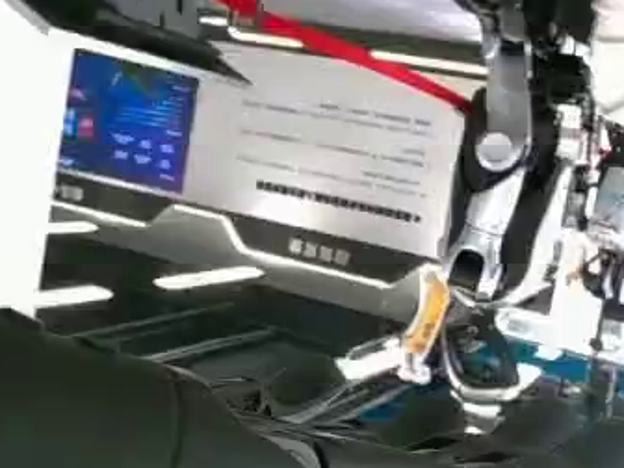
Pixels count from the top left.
Need to know if pixel (175,208) is further from the camera than pixel (502,123). (yes/no)

Yes.

Pixel (446,67) — depth?

6.99 m.

Estimate how far from the lens pixel (621,205) is.

3.78 m.

Estimate the distance from the camera to pixel (405,279).

7.13 m.

What's the depth of pixel (355,273) in this frame?

7.29 m.

Now find how far pixel (405,279) is from pixel (621,205).

3.46 m.

I'm wondering how far pixel (175,208) is from pixel (355,273).

1.86 m.

Depth estimate for pixel (175,8), please.

1.40 m.

